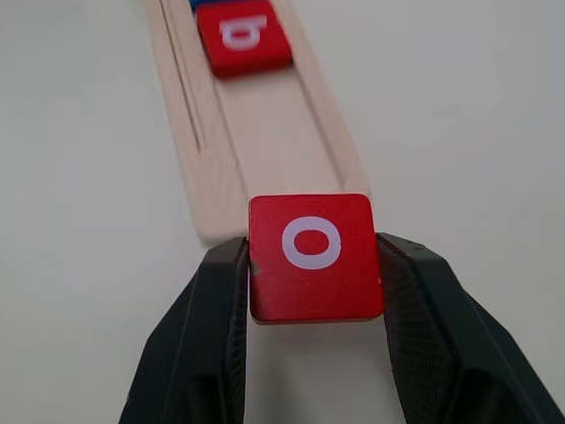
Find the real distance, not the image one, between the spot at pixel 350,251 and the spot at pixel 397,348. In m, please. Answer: 0.024 m
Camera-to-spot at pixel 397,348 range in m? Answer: 0.084 m
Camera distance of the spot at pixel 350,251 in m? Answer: 0.097 m
